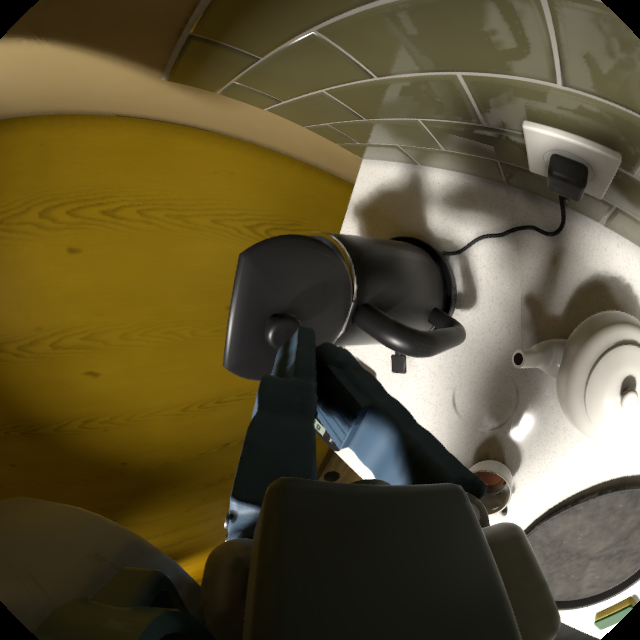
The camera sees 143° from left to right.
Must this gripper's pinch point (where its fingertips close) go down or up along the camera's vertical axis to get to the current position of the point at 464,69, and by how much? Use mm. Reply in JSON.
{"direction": "up", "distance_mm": 191}

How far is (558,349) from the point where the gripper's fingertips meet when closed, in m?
0.271

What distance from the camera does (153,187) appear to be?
1.371ft

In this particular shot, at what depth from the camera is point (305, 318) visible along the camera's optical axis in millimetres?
183

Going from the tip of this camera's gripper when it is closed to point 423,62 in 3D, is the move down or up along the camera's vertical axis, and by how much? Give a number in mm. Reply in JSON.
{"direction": "up", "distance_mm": 203}

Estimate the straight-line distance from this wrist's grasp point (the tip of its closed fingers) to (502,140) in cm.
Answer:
26.8

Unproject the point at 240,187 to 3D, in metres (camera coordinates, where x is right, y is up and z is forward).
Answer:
(-0.195, 0.325, 0.552)

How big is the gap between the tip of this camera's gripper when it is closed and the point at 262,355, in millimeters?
46

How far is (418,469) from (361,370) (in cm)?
5.4

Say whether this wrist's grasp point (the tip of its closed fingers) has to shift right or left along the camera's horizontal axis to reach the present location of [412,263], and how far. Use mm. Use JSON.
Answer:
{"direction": "right", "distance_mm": 116}

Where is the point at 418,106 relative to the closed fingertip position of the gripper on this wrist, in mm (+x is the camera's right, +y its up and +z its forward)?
(101, 226, 25)

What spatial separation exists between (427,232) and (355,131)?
191mm

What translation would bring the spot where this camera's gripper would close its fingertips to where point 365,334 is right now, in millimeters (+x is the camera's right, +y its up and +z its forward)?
(53, 5, 111)

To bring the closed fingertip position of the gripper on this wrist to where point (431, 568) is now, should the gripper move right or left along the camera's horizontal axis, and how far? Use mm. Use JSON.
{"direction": "right", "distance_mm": 19}

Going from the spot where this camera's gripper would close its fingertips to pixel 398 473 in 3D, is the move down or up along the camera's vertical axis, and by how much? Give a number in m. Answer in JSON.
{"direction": "down", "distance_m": 0.038}

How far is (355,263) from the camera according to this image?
225 mm

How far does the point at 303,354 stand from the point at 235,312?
0.066 meters

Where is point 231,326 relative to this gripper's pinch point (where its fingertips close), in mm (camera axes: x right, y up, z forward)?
(-51, 15, 11)

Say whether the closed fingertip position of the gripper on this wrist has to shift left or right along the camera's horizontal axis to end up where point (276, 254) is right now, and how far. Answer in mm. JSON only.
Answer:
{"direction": "left", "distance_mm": 20}

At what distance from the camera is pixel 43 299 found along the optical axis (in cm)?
32.9
